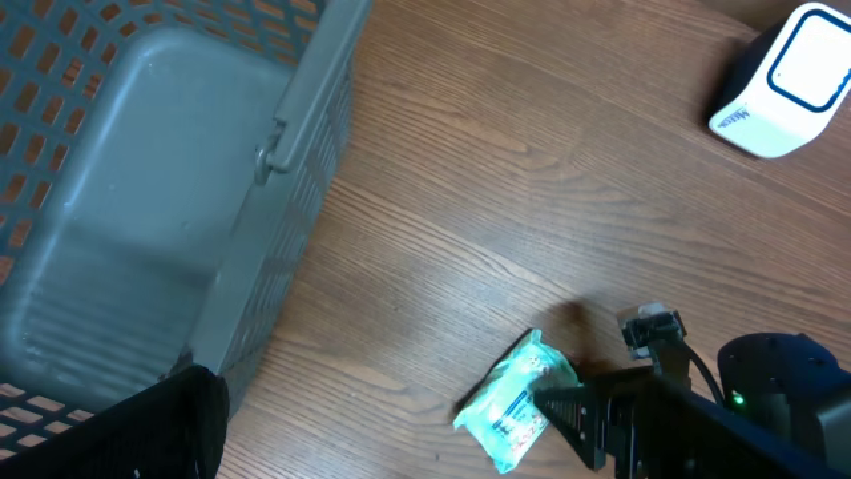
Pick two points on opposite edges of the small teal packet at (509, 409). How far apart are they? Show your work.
True span ≈ 11.7 cm
Edge pixels: (482, 445), (555, 350)
Span in pixels = √((555 - 482)² + (445 - 350)²) = 120 px
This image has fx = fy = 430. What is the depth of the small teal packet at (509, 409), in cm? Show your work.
Distance from the camera = focal length × true span / span in pixels = 430 × 11.7 / 120 = 41.9 cm
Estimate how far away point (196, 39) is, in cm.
44.3
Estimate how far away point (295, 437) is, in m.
0.426
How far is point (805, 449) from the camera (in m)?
0.227
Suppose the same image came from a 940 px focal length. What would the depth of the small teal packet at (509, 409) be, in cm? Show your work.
Distance from the camera = focal length × true span / span in pixels = 940 × 11.7 / 120 = 91.7 cm
